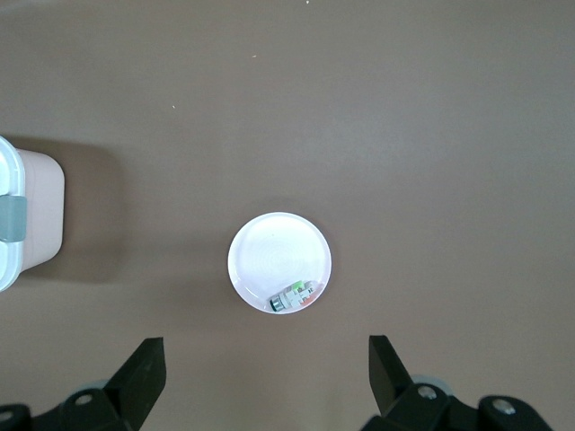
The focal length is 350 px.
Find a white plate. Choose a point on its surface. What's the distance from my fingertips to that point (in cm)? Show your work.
Where the fingertips would meet: pixel (266, 343), depth ≈ 16.4 cm
White plate: pixel (278, 250), depth ≈ 63.0 cm
Forward = object depth - fingertip depth = 63.0 - 16.4 = 46.6 cm
Right of the fingertips ≈ -0.8 cm
Down from the fingertips ≈ 0.2 cm
Straight-line distance = sqrt(forward^2 + right^2 + down^2) = sqrt(46.6^2 + (-0.8)^2 + 0.2^2) = 46.6 cm
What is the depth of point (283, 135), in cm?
61.4
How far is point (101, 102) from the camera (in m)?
0.613
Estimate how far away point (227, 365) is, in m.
0.654
